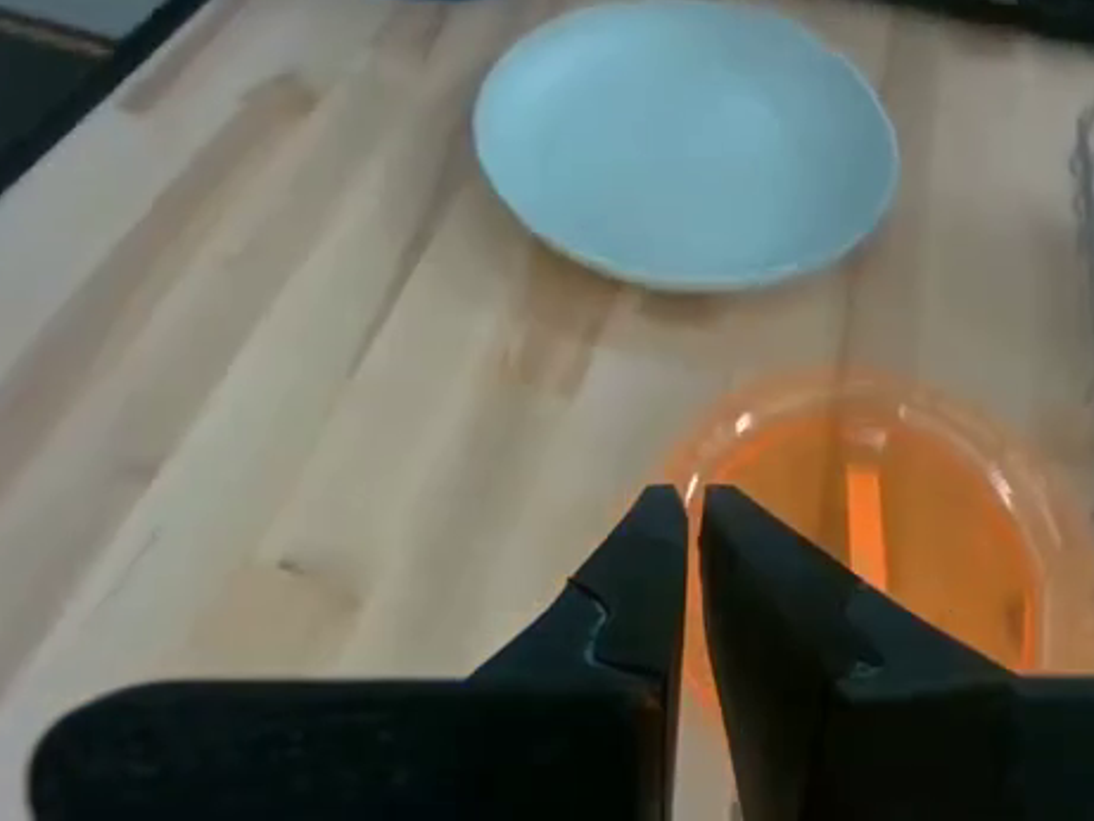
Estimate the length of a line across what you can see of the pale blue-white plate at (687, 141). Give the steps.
Actual span ≈ 19.4 cm
Opposite edges: (473, 143), (895, 143)
Apparent span = 895 - 473 = 422 px
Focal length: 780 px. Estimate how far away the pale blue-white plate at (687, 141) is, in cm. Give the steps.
Depth = focal length * actual span / apparent span = 780 * 19.4 / 422 = 35.9 cm
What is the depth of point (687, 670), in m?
0.245
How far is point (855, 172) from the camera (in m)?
0.357
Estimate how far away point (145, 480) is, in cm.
26.9
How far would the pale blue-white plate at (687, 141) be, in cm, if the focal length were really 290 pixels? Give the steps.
Depth = focal length * actual span / apparent span = 290 * 19.4 / 422 = 13.3 cm
